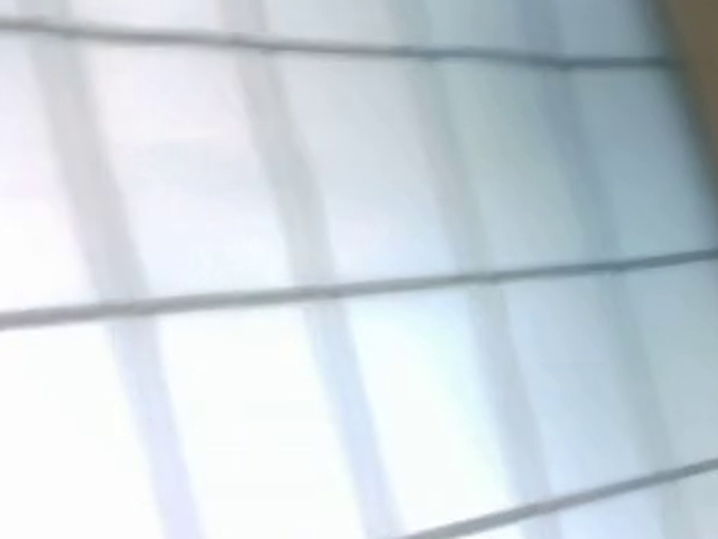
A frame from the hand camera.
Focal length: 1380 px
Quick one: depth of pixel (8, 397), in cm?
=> 21.6 cm
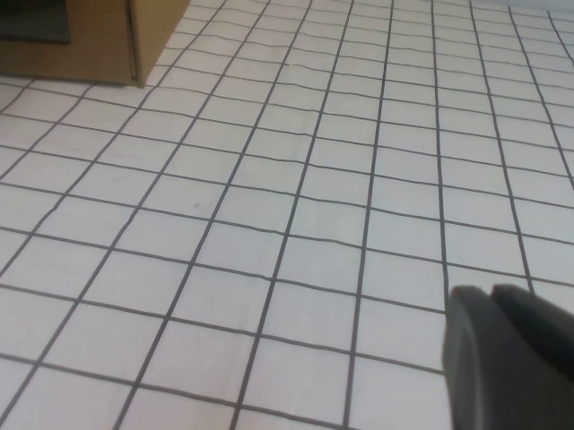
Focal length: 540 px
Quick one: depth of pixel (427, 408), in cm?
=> 24.7 cm
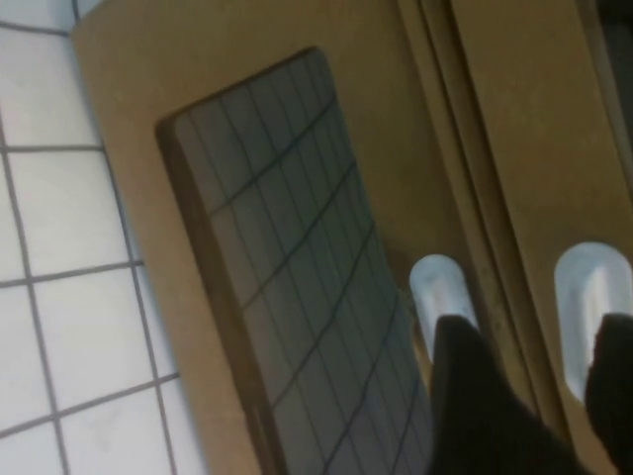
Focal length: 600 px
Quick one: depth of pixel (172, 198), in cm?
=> 21.8 cm
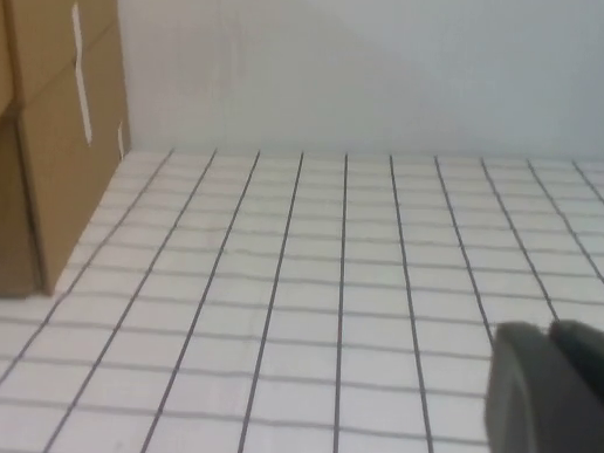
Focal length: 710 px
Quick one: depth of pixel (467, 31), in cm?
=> 70.3 cm
